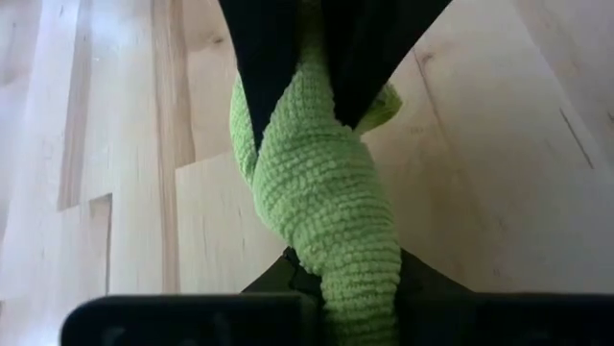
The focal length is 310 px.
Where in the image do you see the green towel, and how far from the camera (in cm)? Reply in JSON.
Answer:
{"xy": [326, 192], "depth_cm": 6.6}

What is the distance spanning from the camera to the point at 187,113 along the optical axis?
0.545 feet

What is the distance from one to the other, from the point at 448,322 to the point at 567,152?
103 millimetres

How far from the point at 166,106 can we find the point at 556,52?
0.183 metres

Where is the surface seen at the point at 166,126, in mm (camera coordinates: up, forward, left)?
(27, 168, 78)

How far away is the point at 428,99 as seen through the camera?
0.421ft

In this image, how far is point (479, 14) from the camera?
13.1 centimetres

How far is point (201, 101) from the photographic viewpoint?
0.166 m

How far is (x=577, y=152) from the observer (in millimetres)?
106

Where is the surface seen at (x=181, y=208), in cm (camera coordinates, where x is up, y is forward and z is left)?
(-1.5, 14.9, 6.2)

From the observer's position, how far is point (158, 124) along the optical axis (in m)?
0.170

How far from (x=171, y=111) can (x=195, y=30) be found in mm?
54

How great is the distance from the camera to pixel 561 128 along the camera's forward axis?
4.30 inches

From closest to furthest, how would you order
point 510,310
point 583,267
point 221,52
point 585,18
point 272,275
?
point 510,310, point 272,275, point 583,267, point 585,18, point 221,52

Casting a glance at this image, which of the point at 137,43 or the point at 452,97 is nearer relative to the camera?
the point at 452,97

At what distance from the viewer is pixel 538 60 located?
4.66 inches

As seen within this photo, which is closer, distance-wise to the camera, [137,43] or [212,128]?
[212,128]

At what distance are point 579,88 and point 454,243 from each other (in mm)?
72
